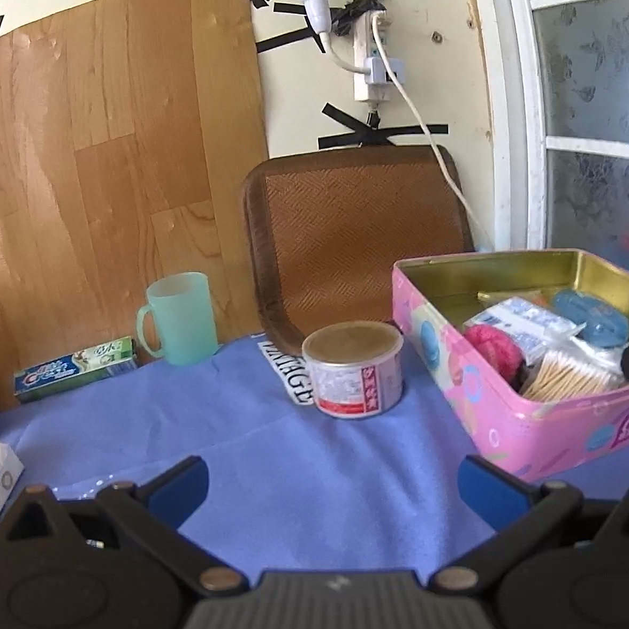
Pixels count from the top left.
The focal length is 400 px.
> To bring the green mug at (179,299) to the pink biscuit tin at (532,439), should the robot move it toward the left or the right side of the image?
right
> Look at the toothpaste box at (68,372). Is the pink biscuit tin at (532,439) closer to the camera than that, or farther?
closer
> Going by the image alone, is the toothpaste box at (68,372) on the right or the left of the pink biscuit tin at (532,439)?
left
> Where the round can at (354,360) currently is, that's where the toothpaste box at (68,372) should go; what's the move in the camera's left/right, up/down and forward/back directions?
36.6cm to the right; 1.3cm up; 12.9cm back
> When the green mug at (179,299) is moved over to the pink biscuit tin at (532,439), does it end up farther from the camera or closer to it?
closer
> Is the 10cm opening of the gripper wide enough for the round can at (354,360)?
yes
